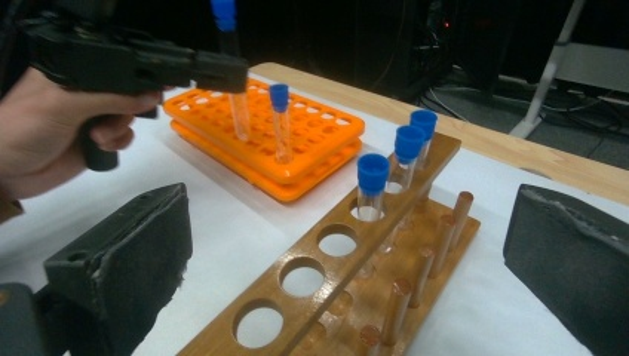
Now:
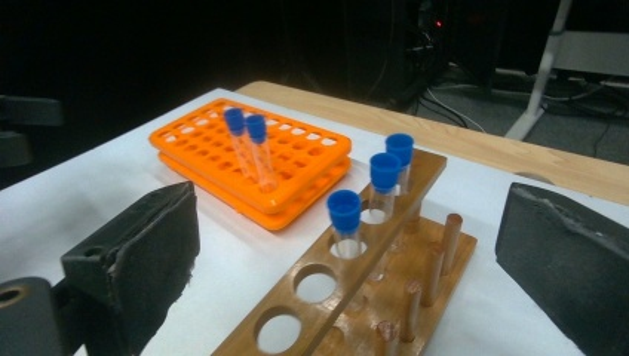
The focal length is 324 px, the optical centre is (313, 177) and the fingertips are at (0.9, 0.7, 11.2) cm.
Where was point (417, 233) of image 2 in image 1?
[424, 213]
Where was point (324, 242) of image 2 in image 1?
[345, 206]
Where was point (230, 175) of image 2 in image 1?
[244, 146]
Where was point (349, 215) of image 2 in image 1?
[378, 175]
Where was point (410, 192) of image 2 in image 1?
[425, 169]
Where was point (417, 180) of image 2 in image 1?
[433, 159]
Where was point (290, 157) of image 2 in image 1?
[303, 134]
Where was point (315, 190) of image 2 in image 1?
[326, 167]
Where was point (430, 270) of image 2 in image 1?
[442, 239]
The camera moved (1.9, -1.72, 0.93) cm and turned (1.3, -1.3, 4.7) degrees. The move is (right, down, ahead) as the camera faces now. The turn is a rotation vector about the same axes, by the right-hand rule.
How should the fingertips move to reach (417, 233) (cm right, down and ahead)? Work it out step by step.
Same point in image 1: (424, 213)
Lens distortion: small
Without the rotation = (424, 213) rotated by (-1.3, 1.3, -4.7) degrees = (435, 211)
Parallax in y = 211 - 233 = -22 px
Pixels from centre = 211 - 177 = 34 px
Depth = (focal length · move down - pixels from centre · move ahead) / parallax = (324 · (-1.72) - 34 · 0.93) / (-22) = (-557.28 - 31.62) / (-22) = -588.9 / (-22) = 26.8 cm
Right of the camera = (x - centre x) · depth / focal length = (417 - 313) · 26.8 / 324 = 8.6 cm
Down from the camera = (y - centre y) · depth / focal length = (233 - 177) · 26.8 / 324 = 4.6 cm
Offset = (right, down, depth) - fingertips = (8.6, 4.6, 26.8) - (0.9, 0.7, 11.2) = (7.7, 3.9, 15.6) cm
Between the fingers? no
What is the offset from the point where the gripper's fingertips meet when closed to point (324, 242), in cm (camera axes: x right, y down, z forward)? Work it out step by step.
Same point in image 1: (345, 206)
Lens distortion: small
Without the rotation = (345, 206) rotated by (-1.3, 1.3, -4.7) degrees = (355, 210)
Parallax in y = 210 - 242 = -32 px
Pixels from centre = 210 - 177 = 33 px
Depth = (focal length · move down - pixels from centre · move ahead) / parallax = (324 · (-1.72) - 33 · 0.93) / (-32) = (-557.28 - 30.69) / (-32) = -587.97 / (-32) = 18.4 cm
Right of the camera = (x - centre x) · depth / focal length = (324 - 313) · 18.4 / 324 = 0.6 cm
Down from the camera = (y - centre y) · depth / focal length = (242 - 177) · 18.4 / 324 = 3.7 cm
Offset = (right, down, depth) - fingertips = (0.6, 3.7, 18.4) - (0.9, 0.7, 11.2) = (-0.3, 3.0, 7.2) cm
Between the fingers? no
